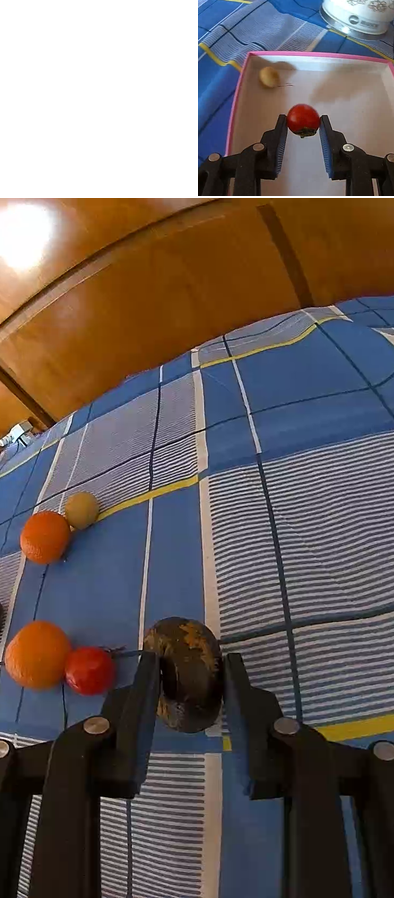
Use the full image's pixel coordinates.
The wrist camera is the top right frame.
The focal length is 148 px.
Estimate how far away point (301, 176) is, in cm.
11.8
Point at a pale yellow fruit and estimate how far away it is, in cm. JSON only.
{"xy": [269, 77], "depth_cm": 15.4}
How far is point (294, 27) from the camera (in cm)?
24.1
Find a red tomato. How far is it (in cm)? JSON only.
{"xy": [303, 120], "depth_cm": 10.6}
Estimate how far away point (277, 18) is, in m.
0.249
